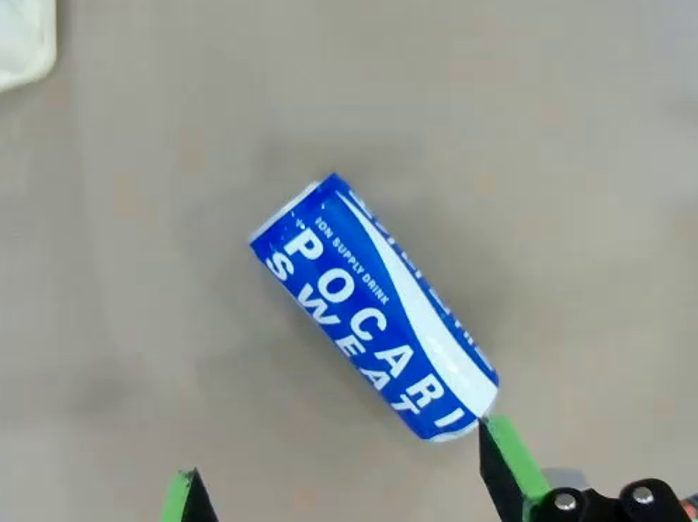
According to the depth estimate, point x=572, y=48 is 26.6 centimetres from the camera.
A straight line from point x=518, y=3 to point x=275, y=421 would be 28.0 centimetres long.
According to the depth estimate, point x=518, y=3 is 25.9 centimetres from the camera.
